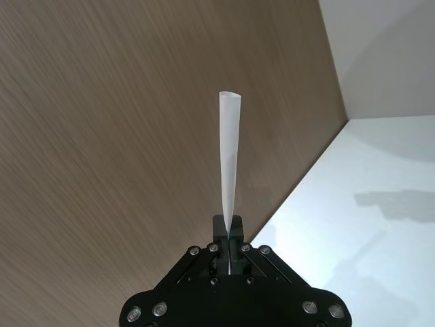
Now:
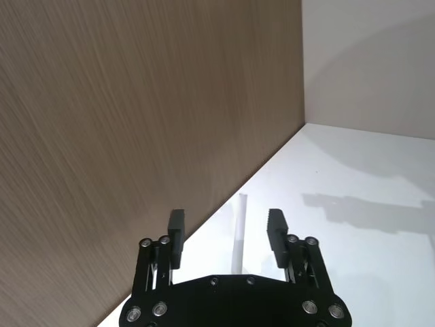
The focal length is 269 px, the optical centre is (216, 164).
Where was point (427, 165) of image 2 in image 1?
out of view
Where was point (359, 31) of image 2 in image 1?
[387, 16]
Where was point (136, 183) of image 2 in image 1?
[184, 206]
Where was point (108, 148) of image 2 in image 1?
[155, 179]
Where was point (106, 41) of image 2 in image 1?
[139, 88]
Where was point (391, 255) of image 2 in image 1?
out of view
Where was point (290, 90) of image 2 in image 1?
[324, 90]
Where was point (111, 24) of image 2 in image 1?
[142, 73]
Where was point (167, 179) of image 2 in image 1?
[213, 199]
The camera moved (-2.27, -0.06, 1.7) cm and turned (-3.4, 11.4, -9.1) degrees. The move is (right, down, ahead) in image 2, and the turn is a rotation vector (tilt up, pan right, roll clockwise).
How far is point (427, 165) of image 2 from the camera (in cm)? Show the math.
Match in image 1: out of view, so can't triangulate
Depth by eye ≈ 49.7 cm
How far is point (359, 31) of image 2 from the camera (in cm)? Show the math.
Match in image 1: (387, 16)
Lens distortion: small
With the camera's turn undone = (387, 16) rotated by (3.4, -11.4, 9.1) degrees = (343, 35)
Parallax in x = 343 - 359 = -16 px
Pixels from centre = 343 - 216 = 127 px
Depth = (focal length · move right - pixels from centre · move ahead) / parallax = (269 · (-2.27) - 127 · 1.7) / (-16) = (-610.63 - 215.9) / (-16) = -826.53 / (-16) = 51.7 cm
